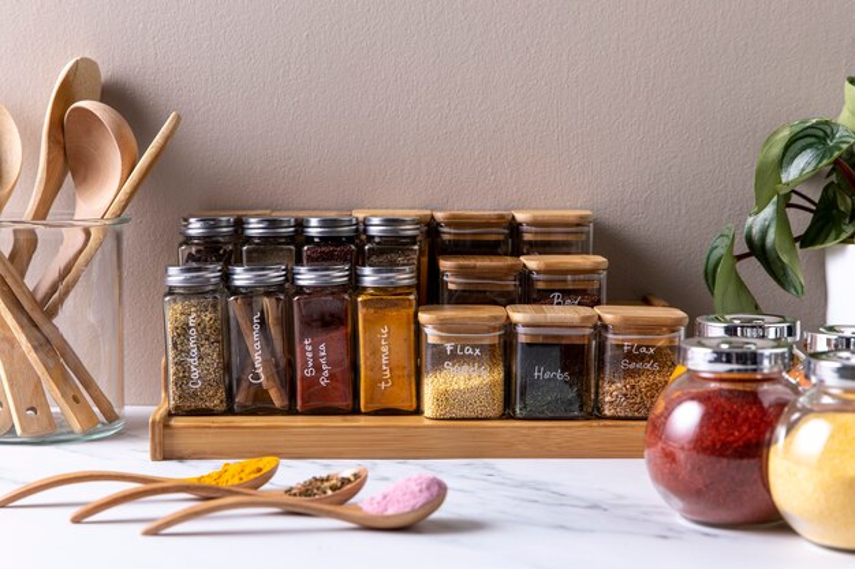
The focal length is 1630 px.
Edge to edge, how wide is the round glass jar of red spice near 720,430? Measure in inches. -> Roughly 2.8 inches.
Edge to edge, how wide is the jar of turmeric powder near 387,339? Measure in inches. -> Roughly 1.5 inches.
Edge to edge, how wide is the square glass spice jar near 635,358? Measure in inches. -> Roughly 2.2 inches.
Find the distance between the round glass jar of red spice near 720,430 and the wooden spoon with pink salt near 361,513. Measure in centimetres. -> Approximately 21.8 centimetres.
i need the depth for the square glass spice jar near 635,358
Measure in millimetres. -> 1113 millimetres, roughly.
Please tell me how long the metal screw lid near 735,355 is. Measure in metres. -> Roughly 0.065 metres at its longest.
